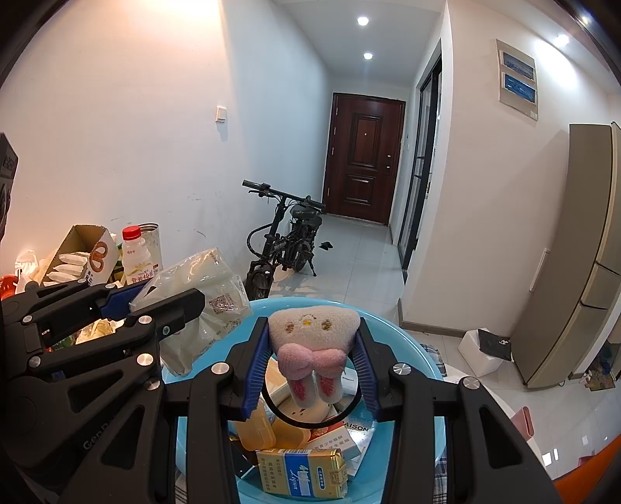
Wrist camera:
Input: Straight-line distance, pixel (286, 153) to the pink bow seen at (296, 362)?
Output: I get 2267mm.
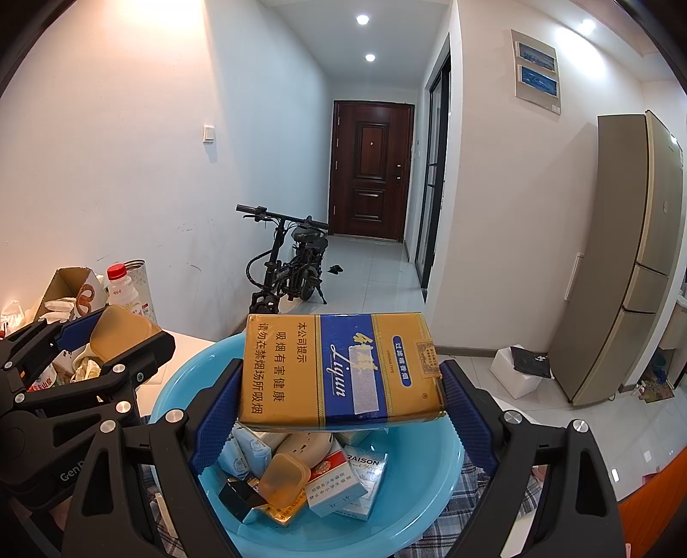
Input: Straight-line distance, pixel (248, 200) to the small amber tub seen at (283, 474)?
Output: I get 1669mm.
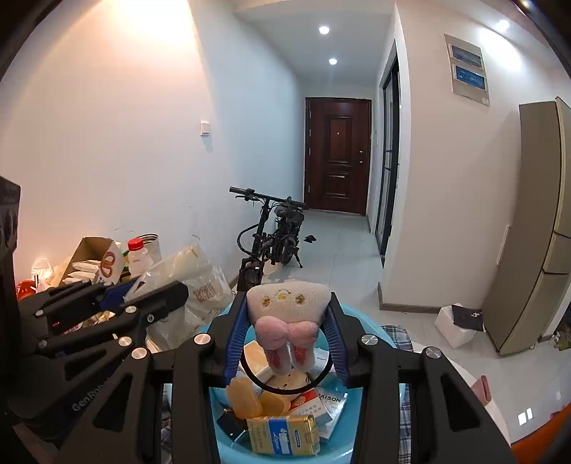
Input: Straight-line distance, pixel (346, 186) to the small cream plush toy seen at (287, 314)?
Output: I get 3899mm.
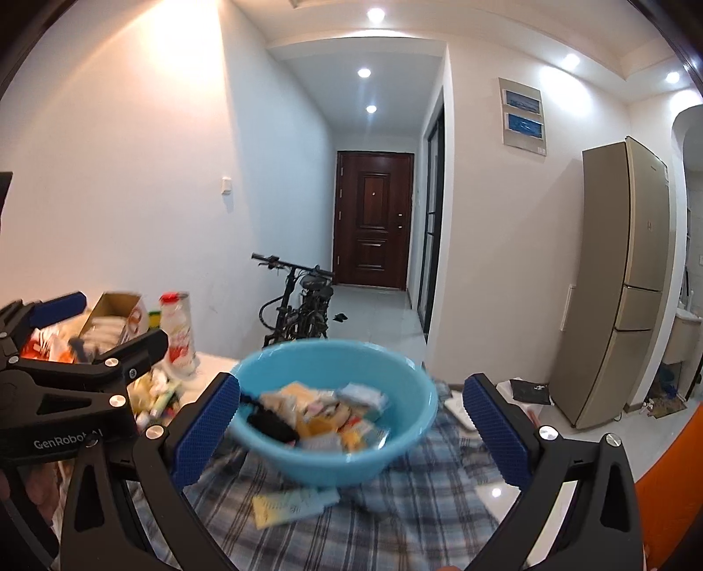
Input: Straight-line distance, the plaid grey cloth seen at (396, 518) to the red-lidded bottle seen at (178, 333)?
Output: I get 531mm.
